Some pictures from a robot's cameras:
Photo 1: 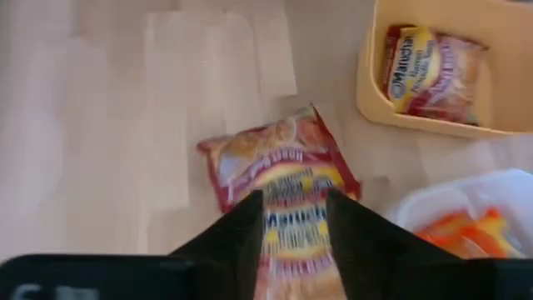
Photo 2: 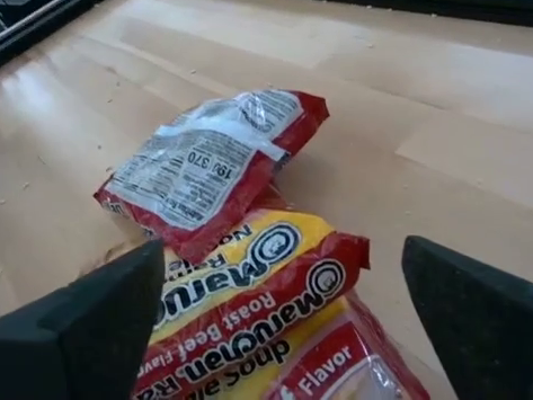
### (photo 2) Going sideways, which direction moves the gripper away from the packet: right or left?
right

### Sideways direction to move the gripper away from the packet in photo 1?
left

